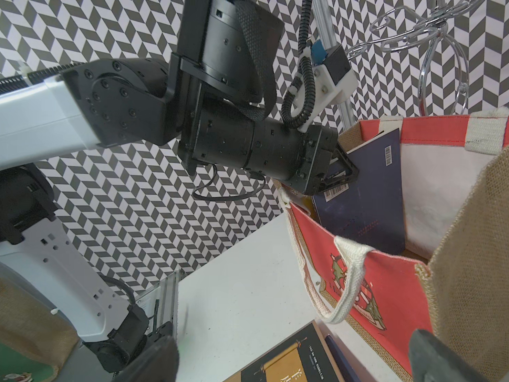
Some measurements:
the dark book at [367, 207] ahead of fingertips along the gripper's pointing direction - 25 centimeters.
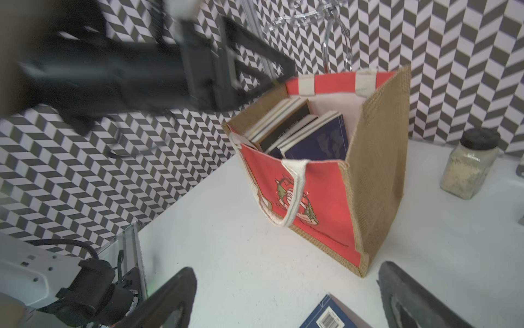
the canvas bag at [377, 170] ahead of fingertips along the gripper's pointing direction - 15 centimeters.
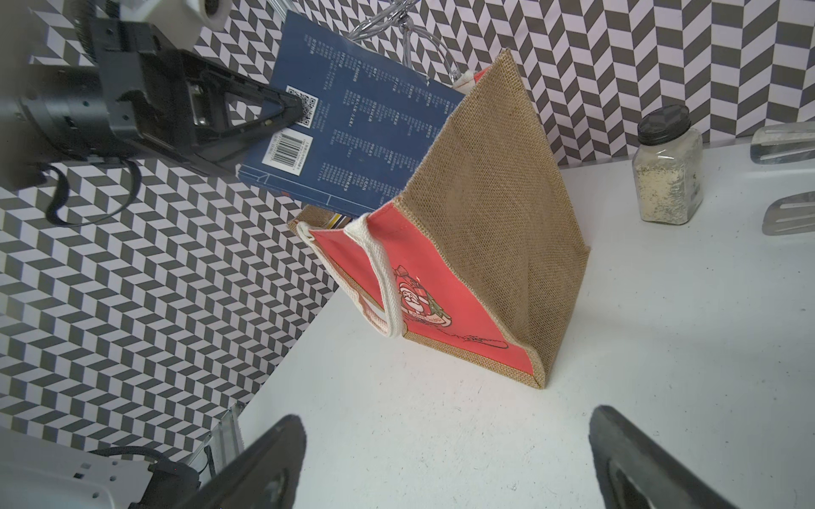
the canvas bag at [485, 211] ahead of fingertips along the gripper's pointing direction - 16 centimeters.
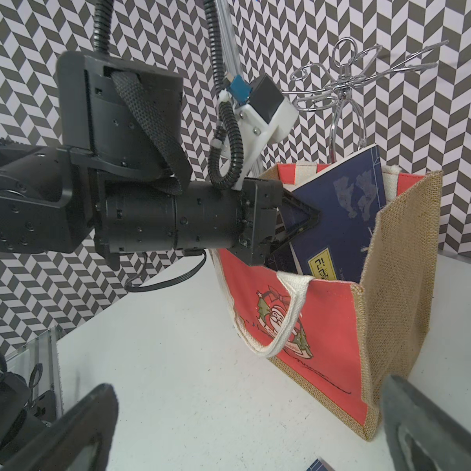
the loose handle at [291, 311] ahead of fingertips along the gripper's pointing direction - 12 centimeters.
